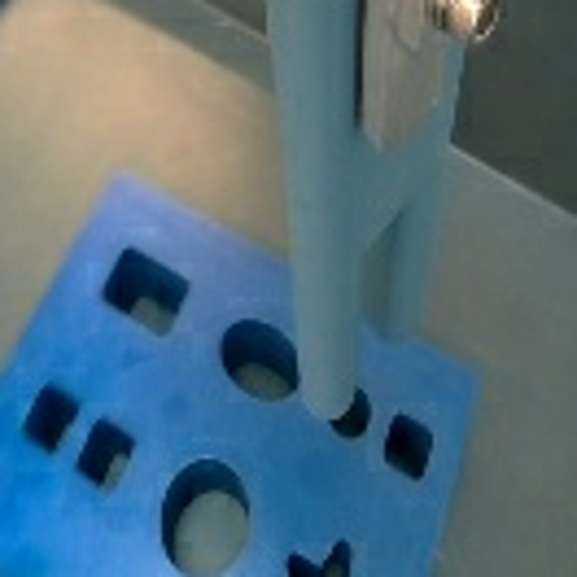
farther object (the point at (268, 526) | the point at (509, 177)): The point at (509, 177).
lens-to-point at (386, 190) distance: 17.3 cm.
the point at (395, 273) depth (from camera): 21.8 cm.
